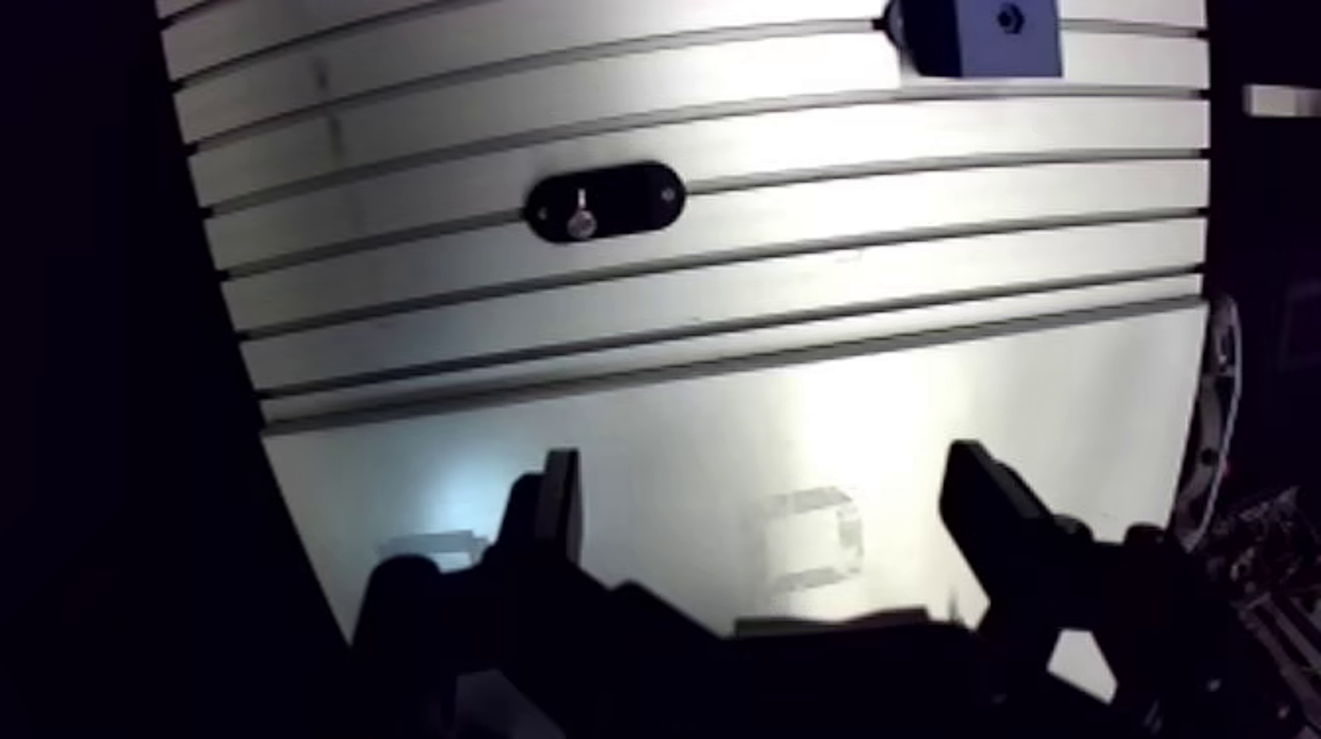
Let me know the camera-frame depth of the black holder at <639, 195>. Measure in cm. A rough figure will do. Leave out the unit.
47
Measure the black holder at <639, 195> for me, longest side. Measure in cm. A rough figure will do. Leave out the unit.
11
